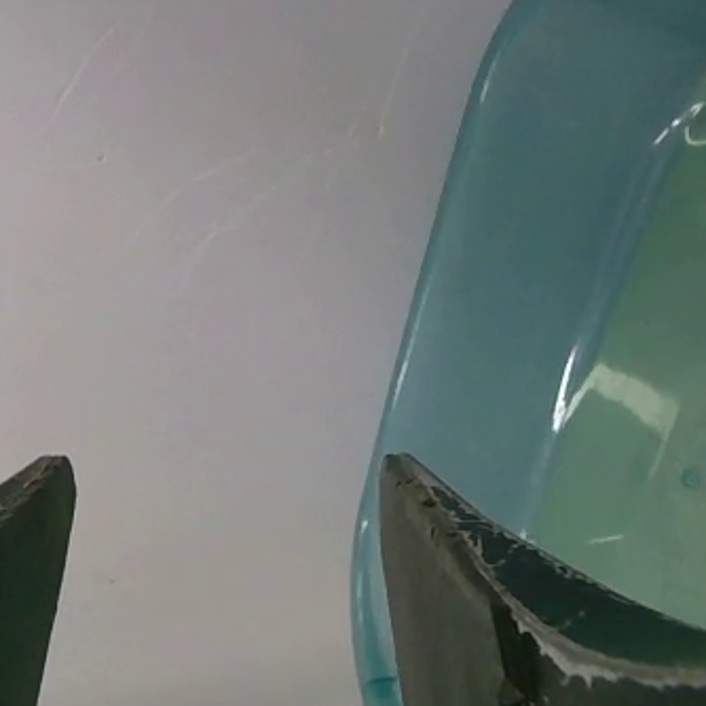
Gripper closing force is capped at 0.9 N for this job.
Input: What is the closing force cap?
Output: The closing force is capped at 0.9 N.
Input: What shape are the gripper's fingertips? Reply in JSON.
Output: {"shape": "tapered"}
Input: What's the straight-line gap from fingertip to the container at pixel x=662, y=290?
Output: Roughly 26.6 cm
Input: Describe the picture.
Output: Two dark, worn gripper fingers reach over a scuffed pale surface, with a glossy translucent blue-green plastic object on the right.
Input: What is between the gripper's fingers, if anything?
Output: No object, just the pale surface
